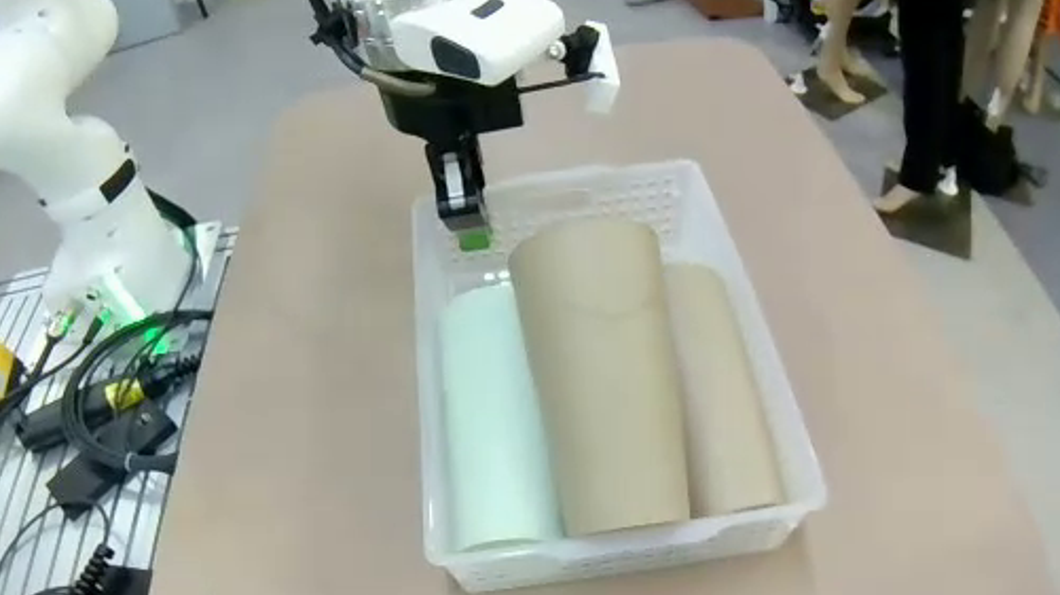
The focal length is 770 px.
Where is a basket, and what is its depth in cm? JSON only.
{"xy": [669, 195], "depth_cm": 53.8}
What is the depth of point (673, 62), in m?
0.788
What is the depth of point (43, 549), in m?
0.700
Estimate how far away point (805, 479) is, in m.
0.372
